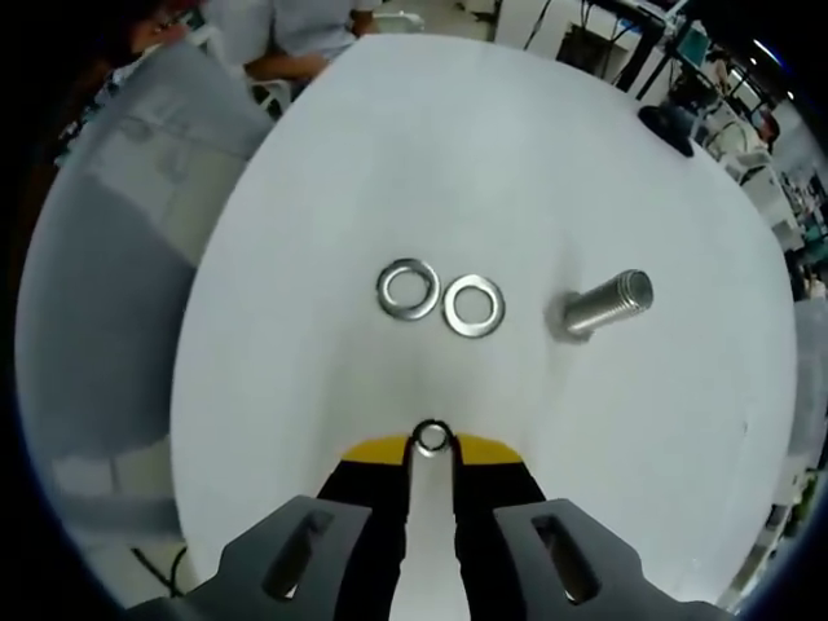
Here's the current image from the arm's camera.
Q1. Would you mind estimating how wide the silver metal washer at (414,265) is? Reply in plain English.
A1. The physical width of the silver metal washer at (414,265) comes out to 3.4 cm.

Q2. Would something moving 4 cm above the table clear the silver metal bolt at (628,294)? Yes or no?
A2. no

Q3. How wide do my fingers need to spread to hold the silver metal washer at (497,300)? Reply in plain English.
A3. Measured across, the silver metal washer at (497,300) comes to 3.4 cm.

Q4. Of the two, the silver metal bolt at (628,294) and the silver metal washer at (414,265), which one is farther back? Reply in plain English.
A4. Of the silver metal bolt at (628,294) and the silver metal washer at (414,265), the one sitting further away is the silver metal washer.

